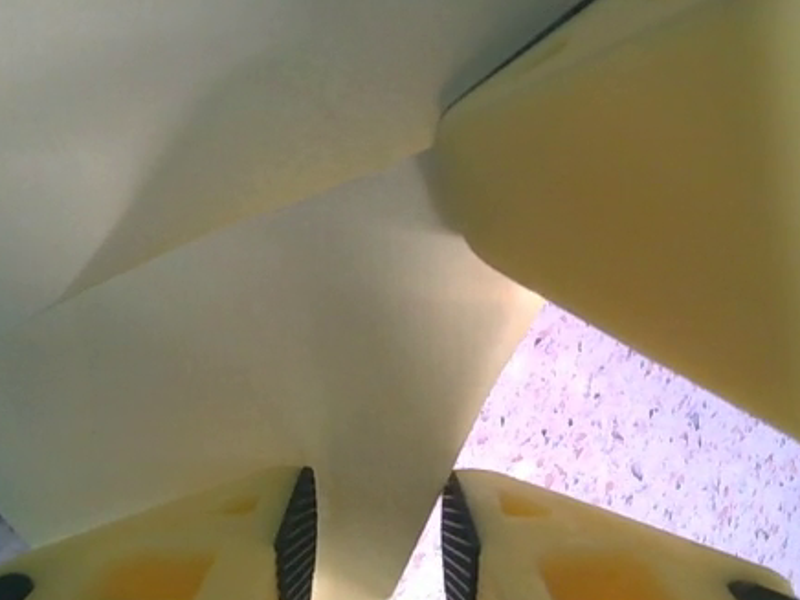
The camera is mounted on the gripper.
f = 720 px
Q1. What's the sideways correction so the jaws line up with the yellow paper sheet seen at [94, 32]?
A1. My estimate is 37 mm to the left.

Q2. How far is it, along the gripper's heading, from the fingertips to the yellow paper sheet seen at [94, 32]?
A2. About 25 mm along the axis.

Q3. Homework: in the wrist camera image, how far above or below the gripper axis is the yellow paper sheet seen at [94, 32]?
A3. Roughly 55 mm up.

